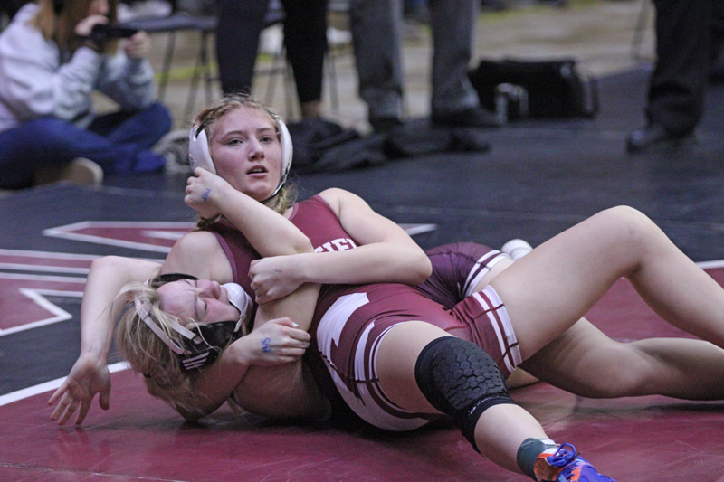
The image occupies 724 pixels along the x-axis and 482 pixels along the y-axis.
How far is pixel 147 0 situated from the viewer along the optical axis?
843 inches

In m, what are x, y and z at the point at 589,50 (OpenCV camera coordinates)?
(2.64, -2.22, 22.44)

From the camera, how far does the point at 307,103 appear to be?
35.5ft

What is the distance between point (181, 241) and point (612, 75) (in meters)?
13.4

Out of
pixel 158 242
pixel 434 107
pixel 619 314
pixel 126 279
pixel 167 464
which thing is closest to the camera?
pixel 167 464

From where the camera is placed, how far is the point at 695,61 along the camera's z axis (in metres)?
9.92

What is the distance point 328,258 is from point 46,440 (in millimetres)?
707

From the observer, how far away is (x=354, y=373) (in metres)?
3.71

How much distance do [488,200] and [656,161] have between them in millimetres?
1617

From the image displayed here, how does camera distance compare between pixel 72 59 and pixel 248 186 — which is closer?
pixel 248 186

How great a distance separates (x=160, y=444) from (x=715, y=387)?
1158 mm

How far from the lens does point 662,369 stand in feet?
13.3

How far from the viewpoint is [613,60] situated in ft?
66.5

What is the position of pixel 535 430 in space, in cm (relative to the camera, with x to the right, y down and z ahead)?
(28, 30, 309)

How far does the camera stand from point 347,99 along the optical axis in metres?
17.5

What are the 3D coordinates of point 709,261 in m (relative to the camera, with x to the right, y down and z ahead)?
(1.12, 0.07, 6.23)

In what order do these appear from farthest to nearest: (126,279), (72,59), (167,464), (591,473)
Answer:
(72,59) → (126,279) → (167,464) → (591,473)

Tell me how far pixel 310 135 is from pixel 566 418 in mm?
6519

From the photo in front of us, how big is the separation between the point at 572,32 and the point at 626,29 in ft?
2.65

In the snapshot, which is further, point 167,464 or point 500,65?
point 500,65

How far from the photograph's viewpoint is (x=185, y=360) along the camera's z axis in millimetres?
3846

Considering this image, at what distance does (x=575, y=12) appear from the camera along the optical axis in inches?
1283

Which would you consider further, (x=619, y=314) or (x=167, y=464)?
(x=619, y=314)
